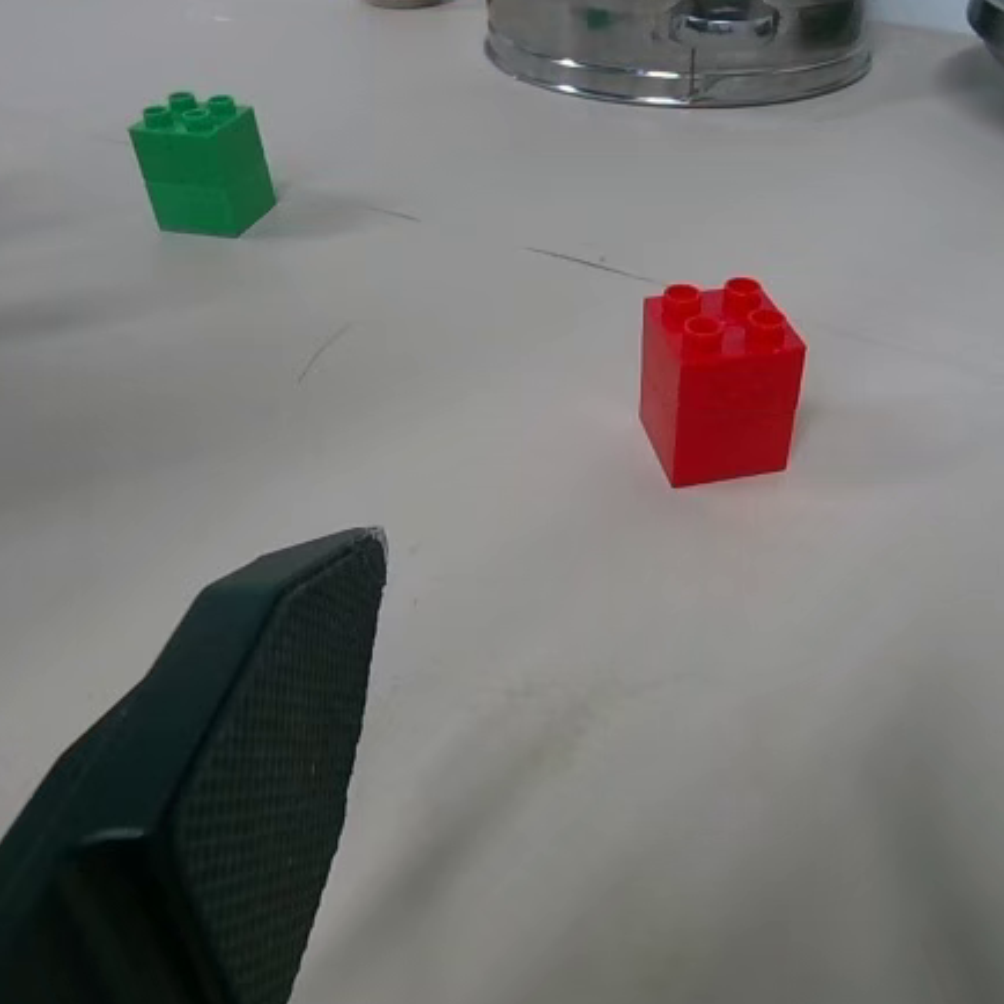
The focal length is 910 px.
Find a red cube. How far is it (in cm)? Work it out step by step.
Position in the image: (720, 355)
Edges: (722, 290), (722, 480)
Size in the image = 480 - 290 = 190 px
Real size: about 4.4 cm
Distance = focal length * real size / size in the image = 910 * 4.4 / 190 = 21.1 cm
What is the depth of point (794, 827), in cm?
14.5
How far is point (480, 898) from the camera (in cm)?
13.7
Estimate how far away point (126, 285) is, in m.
0.289
